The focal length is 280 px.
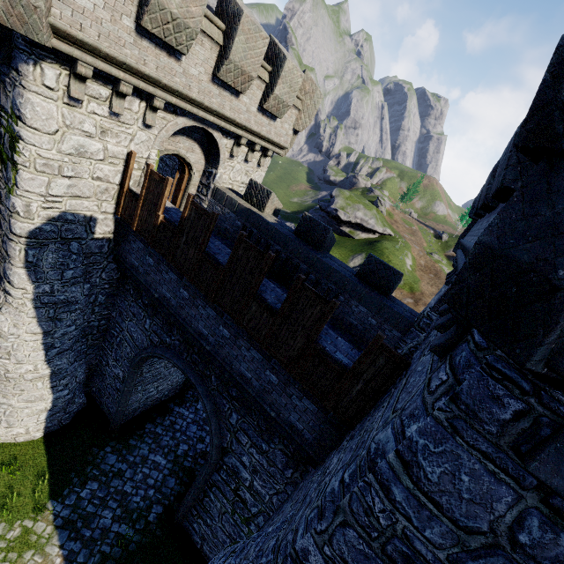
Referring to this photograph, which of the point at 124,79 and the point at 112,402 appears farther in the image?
the point at 112,402

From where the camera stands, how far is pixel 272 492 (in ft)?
28.5

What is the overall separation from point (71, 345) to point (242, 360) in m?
8.01

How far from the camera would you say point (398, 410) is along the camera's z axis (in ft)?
12.3

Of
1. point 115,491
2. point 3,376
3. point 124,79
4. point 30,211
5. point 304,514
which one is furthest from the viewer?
point 115,491

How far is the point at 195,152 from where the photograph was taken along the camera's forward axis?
11602 mm

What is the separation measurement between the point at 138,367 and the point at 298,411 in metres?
7.63

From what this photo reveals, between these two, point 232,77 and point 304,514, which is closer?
point 304,514

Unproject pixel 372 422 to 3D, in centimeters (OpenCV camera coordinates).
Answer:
(153, 238, 477)

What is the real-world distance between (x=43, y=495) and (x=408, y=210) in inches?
3122

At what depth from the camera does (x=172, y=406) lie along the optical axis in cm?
1571

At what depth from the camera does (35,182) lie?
7605 millimetres

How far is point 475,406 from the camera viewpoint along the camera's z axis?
2.69 meters

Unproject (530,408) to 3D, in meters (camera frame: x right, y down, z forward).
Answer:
(2.15, 1.09, 2.44)

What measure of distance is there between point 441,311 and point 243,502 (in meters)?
9.07

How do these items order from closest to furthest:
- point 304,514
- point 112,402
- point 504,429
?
point 504,429
point 304,514
point 112,402

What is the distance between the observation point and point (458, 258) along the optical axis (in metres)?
6.54

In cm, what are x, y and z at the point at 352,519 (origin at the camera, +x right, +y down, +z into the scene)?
(88, 300, 356)

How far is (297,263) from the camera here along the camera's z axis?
10.6m

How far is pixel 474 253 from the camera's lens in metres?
2.47

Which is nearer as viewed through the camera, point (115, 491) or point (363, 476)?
point (363, 476)

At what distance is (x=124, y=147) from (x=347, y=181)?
235 feet

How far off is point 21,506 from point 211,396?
8.03 metres
